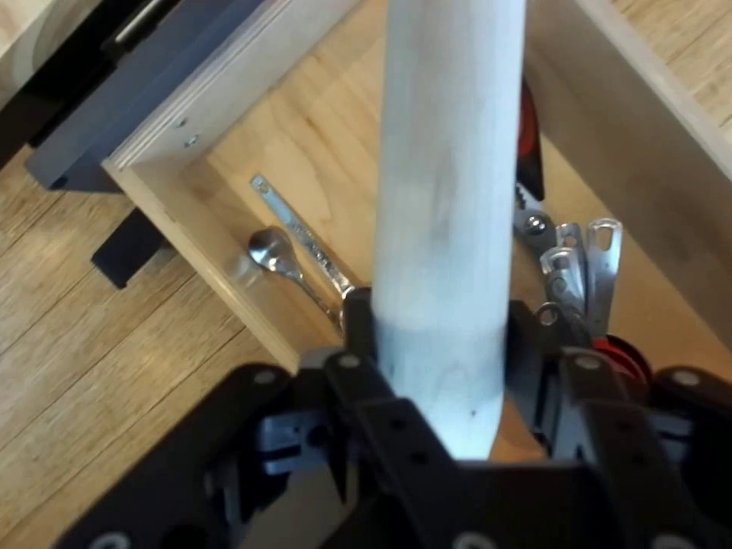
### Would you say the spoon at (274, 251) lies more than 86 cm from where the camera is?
no

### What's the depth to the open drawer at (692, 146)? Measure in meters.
The distance between the lens and the open drawer at (692, 146) is 0.328 m.

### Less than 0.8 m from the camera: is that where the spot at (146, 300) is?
no

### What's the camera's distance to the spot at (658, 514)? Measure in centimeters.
Looking through the camera, the spot at (658, 514) is about 7.7 cm away.

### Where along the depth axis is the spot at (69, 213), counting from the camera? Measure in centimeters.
The spot at (69, 213) is at a depth of 106.7 cm.

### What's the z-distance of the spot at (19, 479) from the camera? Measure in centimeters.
The spot at (19, 479) has a depth from the camera of 113.7 cm.

